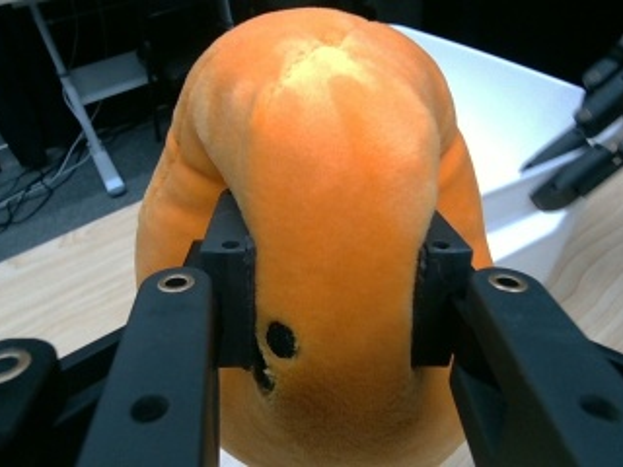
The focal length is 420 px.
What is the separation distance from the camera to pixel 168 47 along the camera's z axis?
1.592 m

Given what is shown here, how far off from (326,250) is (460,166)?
5.5cm

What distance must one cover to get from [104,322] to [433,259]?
0.343 meters

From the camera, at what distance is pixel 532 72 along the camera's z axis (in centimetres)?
32.5

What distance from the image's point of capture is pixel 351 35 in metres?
0.093

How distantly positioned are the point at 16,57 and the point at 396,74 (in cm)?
216.5

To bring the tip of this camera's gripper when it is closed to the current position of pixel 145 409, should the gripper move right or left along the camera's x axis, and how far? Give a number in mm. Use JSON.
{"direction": "left", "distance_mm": 21}

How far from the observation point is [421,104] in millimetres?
84

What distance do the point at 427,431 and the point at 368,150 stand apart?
65mm

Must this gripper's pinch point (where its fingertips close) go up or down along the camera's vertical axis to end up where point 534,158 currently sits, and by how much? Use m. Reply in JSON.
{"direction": "up", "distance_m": 0.037}

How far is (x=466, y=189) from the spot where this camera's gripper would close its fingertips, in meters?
0.044

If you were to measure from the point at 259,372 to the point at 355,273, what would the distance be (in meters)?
0.030

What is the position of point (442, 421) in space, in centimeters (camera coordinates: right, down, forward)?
(3.0, 4.4, 9.9)

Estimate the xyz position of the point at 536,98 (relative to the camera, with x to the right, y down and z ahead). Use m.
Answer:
(0.170, -0.103, 0.326)

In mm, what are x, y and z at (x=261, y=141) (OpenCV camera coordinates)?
(-9, -17, 78)

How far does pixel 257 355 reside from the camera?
87 millimetres

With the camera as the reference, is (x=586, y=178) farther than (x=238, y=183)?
Yes

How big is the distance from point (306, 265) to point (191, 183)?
0.150 feet

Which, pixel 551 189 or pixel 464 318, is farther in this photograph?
pixel 551 189

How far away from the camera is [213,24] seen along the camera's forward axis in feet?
5.949

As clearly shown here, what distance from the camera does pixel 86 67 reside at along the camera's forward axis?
1.711 metres

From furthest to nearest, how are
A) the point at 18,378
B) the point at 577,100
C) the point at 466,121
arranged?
the point at 466,121, the point at 577,100, the point at 18,378

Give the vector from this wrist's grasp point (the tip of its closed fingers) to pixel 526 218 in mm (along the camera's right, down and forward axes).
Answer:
(122, -4, 136)

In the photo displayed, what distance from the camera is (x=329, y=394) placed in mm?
87

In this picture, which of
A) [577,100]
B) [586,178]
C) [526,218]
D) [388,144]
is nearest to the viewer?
[388,144]

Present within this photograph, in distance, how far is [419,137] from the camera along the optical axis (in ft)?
0.263
